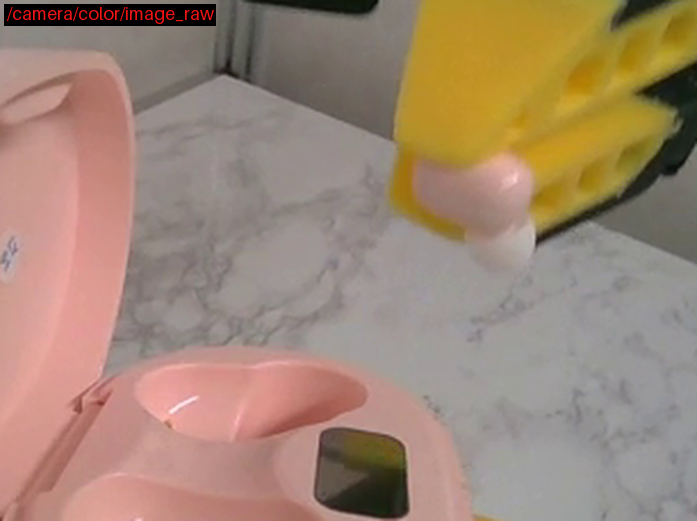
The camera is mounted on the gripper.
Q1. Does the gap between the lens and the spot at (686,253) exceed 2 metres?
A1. no

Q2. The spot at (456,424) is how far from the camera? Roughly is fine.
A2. The depth of the spot at (456,424) is 0.50 metres.

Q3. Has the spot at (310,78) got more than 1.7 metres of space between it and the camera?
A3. no

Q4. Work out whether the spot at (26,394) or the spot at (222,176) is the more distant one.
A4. For the spot at (26,394) versus the spot at (222,176), the deeper object is the spot at (222,176).

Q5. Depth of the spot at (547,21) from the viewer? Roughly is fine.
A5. Measured from the camera, the spot at (547,21) is 0.15 metres away.

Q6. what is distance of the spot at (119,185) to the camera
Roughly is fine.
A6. The camera sees the spot at (119,185) at a depth of 0.10 metres.

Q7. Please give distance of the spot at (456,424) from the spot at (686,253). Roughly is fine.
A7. distance from the spot at (456,424) to the spot at (686,253) is roughly 0.36 metres

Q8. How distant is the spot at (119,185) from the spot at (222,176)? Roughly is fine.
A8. The actual distance between the spot at (222,176) and the spot at (119,185) is close to 0.58 metres.

